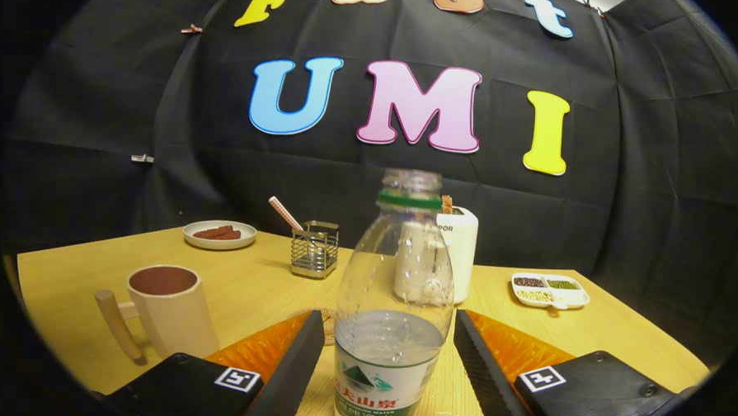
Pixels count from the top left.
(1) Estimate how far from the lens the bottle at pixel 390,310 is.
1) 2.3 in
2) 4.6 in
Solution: 2) 4.6 in
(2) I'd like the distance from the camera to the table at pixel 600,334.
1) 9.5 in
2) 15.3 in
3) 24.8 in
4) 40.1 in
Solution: 1) 9.5 in
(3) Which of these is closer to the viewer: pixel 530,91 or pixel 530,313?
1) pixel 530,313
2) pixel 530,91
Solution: 1) pixel 530,313
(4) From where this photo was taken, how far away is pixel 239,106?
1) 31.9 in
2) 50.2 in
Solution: 1) 31.9 in
